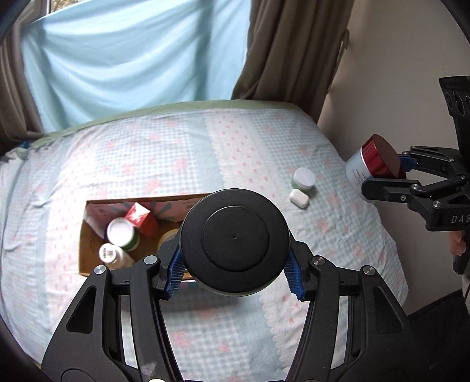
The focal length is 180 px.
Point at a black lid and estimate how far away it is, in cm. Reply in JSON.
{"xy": [235, 242], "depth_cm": 7.5}
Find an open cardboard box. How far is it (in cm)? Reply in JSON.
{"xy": [85, 235], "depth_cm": 27.7}
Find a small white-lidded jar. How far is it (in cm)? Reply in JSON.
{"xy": [304, 177], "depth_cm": 50.3}
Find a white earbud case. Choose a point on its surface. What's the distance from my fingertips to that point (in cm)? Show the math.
Where the fingertips would meet: at (235, 227), depth ≈ 13.1 cm
White earbud case: at (299, 198), depth ≈ 48.6 cm
Forward = object depth - fingertip depth = 48.6 - 13.1 = 35.5 cm
Right of the fingertips ≈ 17.9 cm
Down from the fingertips ≈ 1.7 cm
Distance = √(forward² + right² + down²) = √(35.5² + 17.9² + 1.7²) = 39.8 cm
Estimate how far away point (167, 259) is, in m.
0.073
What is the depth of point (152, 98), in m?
0.846
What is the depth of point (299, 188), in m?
0.503
